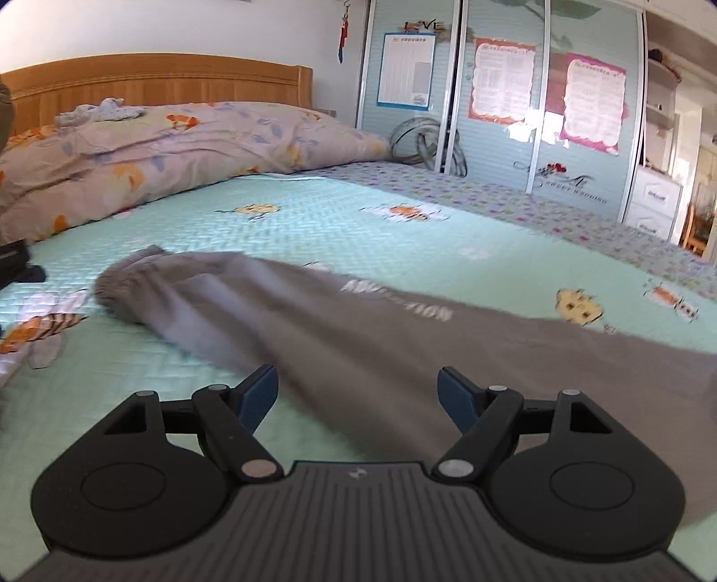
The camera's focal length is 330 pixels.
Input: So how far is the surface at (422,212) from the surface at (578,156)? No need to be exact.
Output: 179 cm
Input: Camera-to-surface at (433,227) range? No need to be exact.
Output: 59 cm
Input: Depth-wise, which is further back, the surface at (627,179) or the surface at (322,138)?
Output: the surface at (627,179)
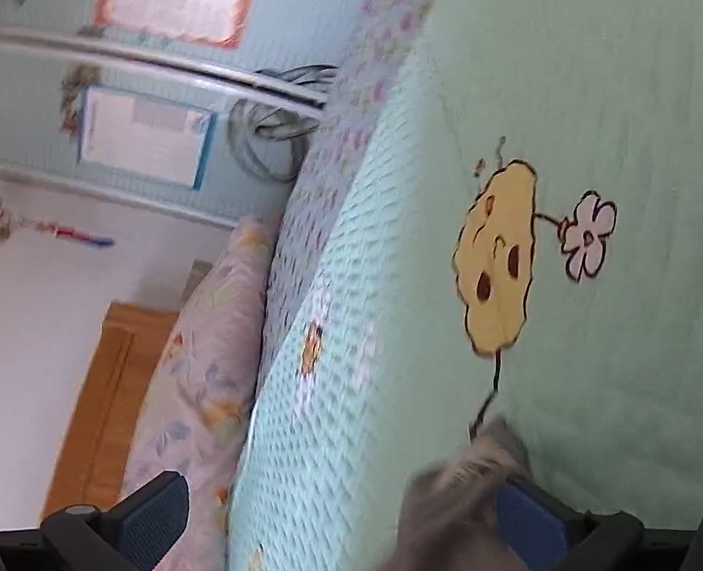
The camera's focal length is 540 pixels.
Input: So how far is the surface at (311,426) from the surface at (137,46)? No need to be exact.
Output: 214 cm
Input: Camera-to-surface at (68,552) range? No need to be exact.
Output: 7 cm
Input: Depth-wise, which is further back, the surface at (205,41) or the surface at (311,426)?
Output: the surface at (205,41)
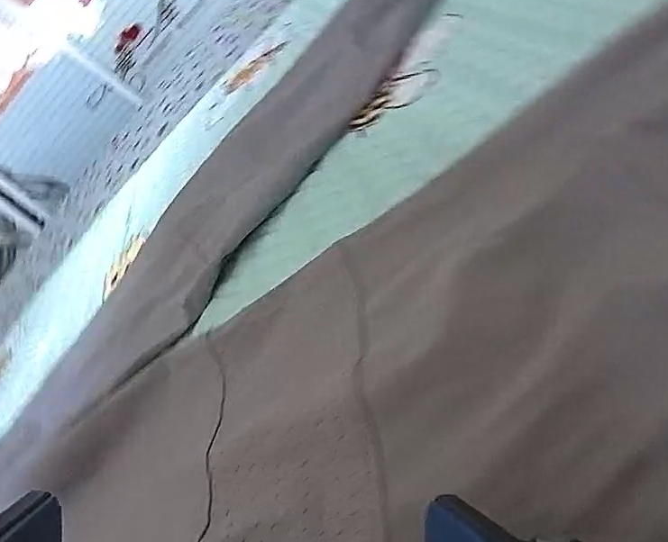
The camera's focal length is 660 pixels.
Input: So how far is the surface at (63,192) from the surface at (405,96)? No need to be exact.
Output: 250 cm
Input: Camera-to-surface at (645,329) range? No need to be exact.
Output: 17 cm
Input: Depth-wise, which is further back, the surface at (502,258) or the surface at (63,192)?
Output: the surface at (63,192)
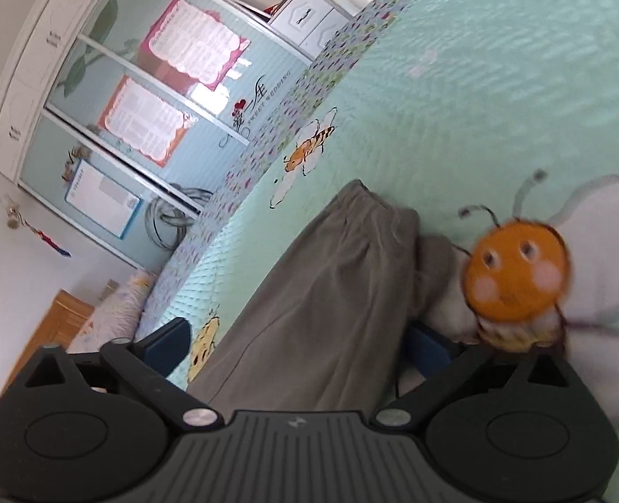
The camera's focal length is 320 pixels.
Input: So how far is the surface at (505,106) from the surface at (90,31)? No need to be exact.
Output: 264 cm
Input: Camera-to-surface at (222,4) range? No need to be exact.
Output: 165 cm
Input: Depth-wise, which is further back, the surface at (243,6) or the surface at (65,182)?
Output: the surface at (65,182)
